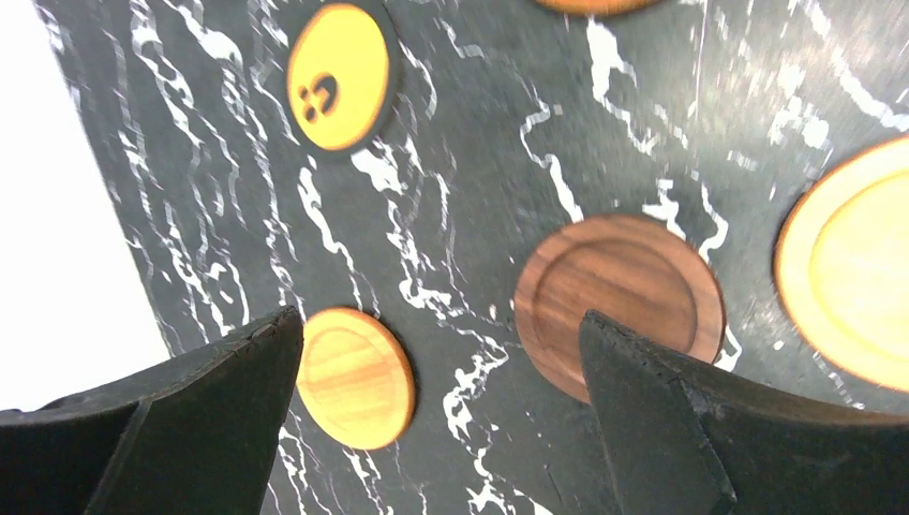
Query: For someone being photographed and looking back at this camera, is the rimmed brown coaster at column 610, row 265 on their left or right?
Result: left
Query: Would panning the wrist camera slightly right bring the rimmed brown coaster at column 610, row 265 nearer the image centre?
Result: yes
